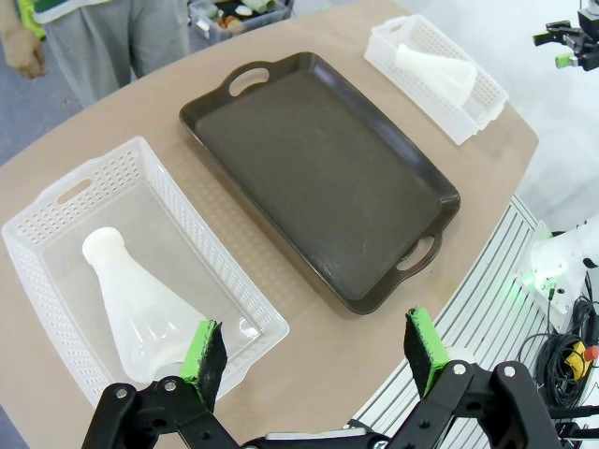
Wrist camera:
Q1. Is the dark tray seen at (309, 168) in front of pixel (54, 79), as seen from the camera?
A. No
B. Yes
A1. B

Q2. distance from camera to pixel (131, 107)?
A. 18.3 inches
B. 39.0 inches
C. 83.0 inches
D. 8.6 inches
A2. A

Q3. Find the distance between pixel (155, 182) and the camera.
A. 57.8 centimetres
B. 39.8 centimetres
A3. B

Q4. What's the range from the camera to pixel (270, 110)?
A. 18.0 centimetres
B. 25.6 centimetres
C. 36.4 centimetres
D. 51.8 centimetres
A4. D

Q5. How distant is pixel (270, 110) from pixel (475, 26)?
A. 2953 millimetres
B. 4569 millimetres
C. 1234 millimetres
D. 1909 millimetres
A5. C

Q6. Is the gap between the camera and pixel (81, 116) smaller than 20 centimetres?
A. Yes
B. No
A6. B

